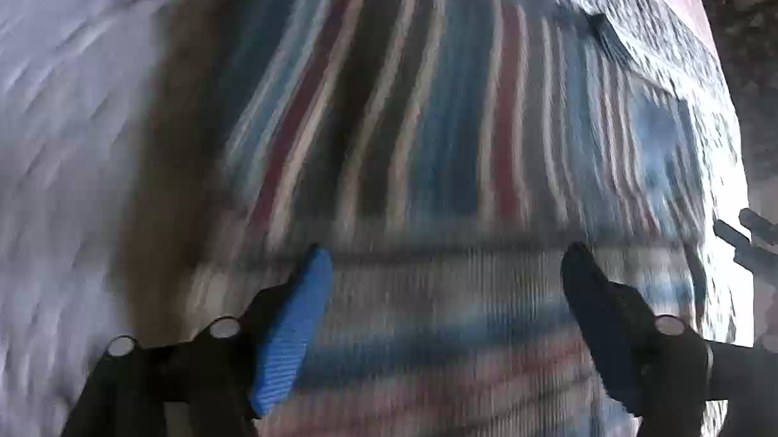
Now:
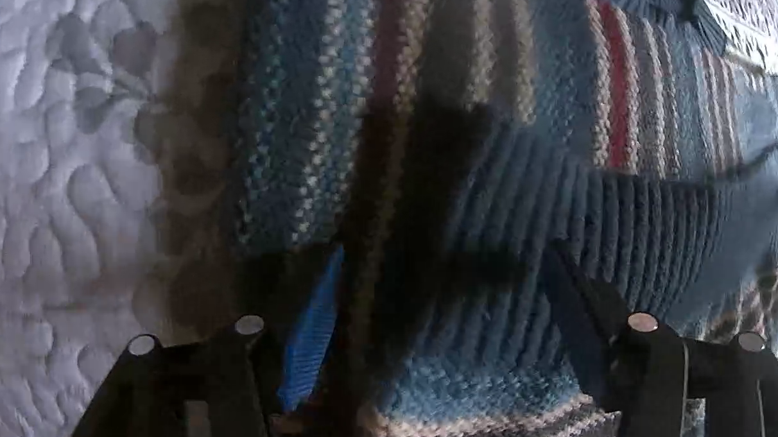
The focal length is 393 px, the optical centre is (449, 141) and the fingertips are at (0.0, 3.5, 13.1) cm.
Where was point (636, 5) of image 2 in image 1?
[542, 8]
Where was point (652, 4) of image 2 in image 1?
[557, 16]
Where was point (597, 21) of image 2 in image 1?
[499, 15]
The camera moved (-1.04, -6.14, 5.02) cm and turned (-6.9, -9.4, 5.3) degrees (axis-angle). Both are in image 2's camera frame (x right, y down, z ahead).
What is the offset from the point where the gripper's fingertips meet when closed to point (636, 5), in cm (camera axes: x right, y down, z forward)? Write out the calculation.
Match in image 1: (542, 8)
Lens distortion: too large to triangulate
Depth by eye ≈ 21.9 cm
Right of the camera ≈ 11.9 cm
Down from the camera ≈ -8.6 cm
Offset = (right, down, depth) - fingertips = (11.9, -8.6, 21.9) - (0.0, 3.5, 13.1) = (11.9, -12.1, 8.8) cm
Would the fingertips close on that exact spot? no
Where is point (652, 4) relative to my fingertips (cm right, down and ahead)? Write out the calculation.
Match in image 1: (557, 16)
Lens distortion: too large to triangulate
Depth by eye ≈ 23.5 cm
Right of the camera ≈ 14.1 cm
Down from the camera ≈ -9.5 cm
Offset = (right, down, depth) - fingertips = (14.1, -9.5, 23.5) - (0.0, 3.5, 13.1) = (14.1, -13.0, 10.4) cm
Would the fingertips close on that exact spot? no
